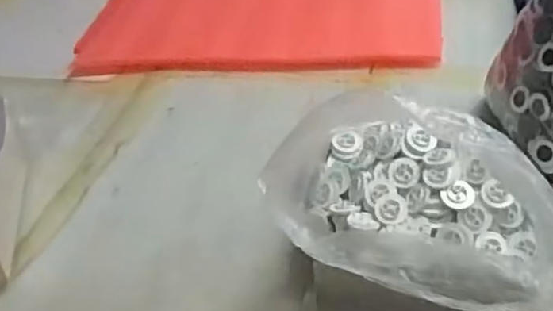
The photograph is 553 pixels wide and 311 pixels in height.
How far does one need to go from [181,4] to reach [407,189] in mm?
623

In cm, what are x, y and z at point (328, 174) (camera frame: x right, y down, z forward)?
(4.5, 1.6, 55.3)

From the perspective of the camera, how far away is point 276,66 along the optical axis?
890 millimetres

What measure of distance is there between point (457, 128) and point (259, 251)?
0.855ft

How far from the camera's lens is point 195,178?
71.6 centimetres

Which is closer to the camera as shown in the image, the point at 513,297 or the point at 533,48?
the point at 513,297

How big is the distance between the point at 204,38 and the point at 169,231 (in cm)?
39.0

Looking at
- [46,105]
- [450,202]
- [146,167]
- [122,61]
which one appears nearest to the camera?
[450,202]

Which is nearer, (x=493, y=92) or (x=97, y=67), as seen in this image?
(x=493, y=92)

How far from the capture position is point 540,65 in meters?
0.58

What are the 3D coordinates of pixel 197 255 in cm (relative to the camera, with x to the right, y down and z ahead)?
(-7.5, 9.6, 62.1)

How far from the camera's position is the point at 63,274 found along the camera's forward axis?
1.984ft

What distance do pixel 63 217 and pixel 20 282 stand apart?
0.286ft

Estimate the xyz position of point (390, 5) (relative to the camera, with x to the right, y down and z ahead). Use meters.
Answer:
(0.177, -0.233, 0.965)

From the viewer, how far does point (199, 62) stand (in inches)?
35.63

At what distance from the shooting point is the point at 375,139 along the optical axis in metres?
0.56

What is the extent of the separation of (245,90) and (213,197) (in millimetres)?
205

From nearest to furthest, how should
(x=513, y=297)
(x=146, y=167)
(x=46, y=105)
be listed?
(x=513, y=297), (x=146, y=167), (x=46, y=105)

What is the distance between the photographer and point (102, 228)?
0.66 meters

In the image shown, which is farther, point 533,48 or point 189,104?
point 189,104

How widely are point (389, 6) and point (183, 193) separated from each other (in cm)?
46.7

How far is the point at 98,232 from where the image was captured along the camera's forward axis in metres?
0.65

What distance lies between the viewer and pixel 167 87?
0.86 metres
